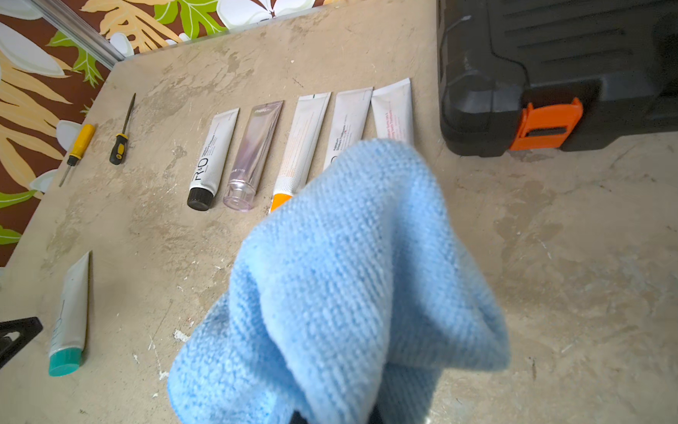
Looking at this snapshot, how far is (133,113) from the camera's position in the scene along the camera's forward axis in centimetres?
50.3

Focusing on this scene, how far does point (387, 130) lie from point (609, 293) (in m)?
0.219

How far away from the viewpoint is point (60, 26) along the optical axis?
55.2 cm

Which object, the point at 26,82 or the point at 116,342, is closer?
the point at 116,342

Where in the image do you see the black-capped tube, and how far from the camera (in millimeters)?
[212,161], 347 millimeters

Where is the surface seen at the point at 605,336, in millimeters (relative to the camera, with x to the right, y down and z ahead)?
(190, 83, 191)

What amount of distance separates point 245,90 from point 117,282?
327 millimetres

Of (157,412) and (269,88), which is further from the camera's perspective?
(269,88)

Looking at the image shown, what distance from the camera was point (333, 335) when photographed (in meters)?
0.062

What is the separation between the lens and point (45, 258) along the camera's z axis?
0.439m

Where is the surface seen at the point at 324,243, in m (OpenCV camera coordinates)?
(-0.004, 0.008, 0.070)

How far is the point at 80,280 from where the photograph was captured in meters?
0.377

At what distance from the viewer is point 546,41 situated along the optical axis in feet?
0.627

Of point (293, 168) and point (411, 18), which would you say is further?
point (411, 18)

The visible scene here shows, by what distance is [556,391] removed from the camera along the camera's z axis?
0.190 metres

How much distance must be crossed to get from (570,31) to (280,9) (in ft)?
1.530

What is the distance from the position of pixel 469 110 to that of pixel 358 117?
0.133m

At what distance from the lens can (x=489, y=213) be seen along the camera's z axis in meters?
0.240
